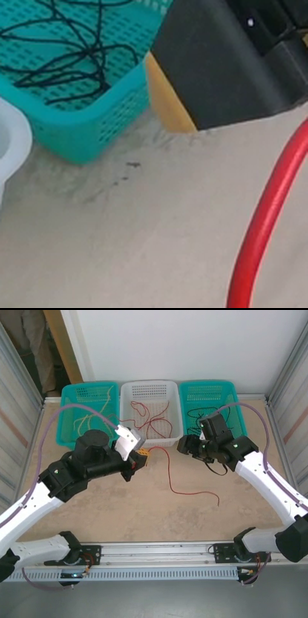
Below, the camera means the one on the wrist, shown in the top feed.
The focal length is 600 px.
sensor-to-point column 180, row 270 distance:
46.8 cm
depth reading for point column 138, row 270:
46.8 cm
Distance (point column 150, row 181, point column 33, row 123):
11.6 cm
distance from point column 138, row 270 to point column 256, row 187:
12.5 cm
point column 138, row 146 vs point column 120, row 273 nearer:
point column 120, row 273
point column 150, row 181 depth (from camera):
51.9 cm
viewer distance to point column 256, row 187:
51.3 cm
